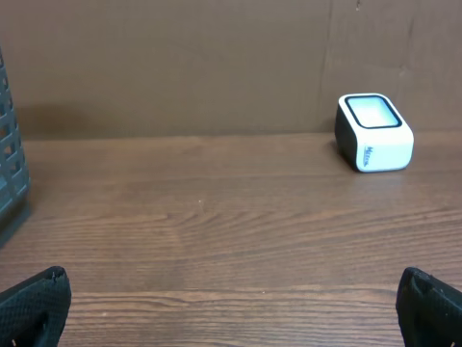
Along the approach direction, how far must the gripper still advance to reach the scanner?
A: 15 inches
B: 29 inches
A: 15 inches
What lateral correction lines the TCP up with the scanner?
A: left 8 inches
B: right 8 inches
B: right 8 inches
